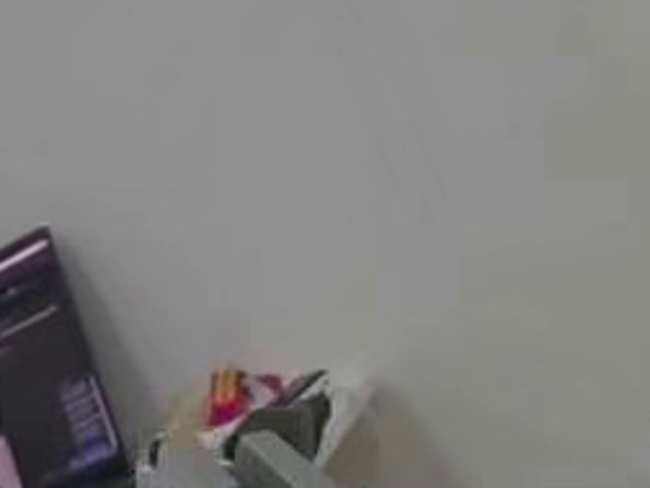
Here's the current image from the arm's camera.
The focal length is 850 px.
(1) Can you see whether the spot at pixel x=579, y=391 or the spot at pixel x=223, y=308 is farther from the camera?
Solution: spot at pixel x=223, y=308
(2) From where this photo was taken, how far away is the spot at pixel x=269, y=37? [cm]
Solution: 74.1
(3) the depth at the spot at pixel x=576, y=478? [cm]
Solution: 72.3
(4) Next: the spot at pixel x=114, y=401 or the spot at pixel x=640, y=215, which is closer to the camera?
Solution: spot at pixel x=640, y=215
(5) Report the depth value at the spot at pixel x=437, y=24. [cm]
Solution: 68.4
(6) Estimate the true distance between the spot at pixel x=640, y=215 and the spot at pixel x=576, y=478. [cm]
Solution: 23.9
